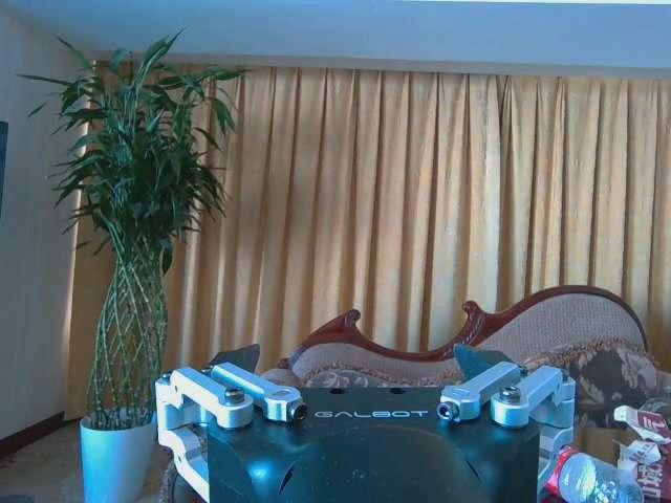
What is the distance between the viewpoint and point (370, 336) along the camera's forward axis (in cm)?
252.6

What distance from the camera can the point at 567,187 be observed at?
2.513m

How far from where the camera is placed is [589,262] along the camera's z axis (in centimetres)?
248.6

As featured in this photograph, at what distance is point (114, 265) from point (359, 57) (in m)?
1.907

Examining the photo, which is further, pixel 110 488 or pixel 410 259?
pixel 410 259

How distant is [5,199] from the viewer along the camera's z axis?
210.1 centimetres

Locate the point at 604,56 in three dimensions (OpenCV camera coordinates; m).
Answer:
(1.408, -1.062, 2.152)

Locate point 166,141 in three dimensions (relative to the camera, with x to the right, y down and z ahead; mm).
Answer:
(-821, -556, 1974)

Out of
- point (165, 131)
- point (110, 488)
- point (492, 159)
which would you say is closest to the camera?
point (110, 488)

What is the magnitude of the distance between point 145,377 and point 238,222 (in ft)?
3.488

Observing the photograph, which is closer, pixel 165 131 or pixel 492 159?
pixel 165 131

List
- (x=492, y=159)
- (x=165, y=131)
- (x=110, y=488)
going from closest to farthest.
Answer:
(x=110, y=488) < (x=165, y=131) < (x=492, y=159)

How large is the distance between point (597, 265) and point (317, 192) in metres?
1.759

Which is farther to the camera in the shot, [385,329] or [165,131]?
[385,329]

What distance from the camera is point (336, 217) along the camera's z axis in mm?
2552

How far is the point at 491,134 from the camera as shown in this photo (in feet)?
8.183

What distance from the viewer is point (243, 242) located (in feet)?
8.472

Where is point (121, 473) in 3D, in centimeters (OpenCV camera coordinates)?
(-93.8, 93.8, 177.9)

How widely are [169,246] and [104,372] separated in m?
0.633

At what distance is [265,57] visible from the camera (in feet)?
8.046

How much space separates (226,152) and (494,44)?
1.636 m

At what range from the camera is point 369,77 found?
2.574 metres

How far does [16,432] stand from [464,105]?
3188 millimetres
